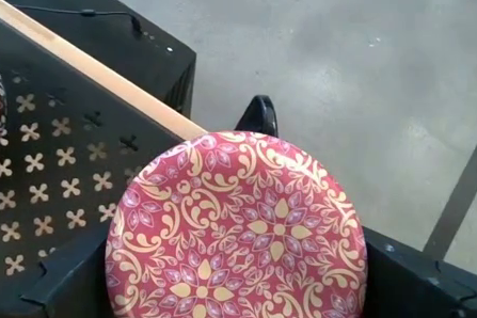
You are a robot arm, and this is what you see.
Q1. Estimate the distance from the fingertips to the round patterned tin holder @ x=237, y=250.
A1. approx. 2.8 centimetres

